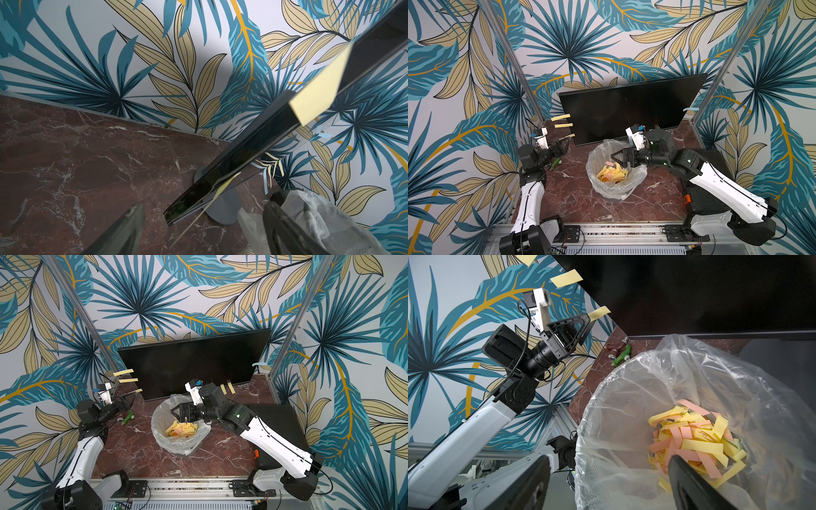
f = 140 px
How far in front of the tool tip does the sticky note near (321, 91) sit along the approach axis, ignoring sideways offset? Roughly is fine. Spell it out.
Fourteen millimetres
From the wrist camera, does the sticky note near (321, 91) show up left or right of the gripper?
Right
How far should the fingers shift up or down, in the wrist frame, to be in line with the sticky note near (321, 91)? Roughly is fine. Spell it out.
Up: seventy millimetres
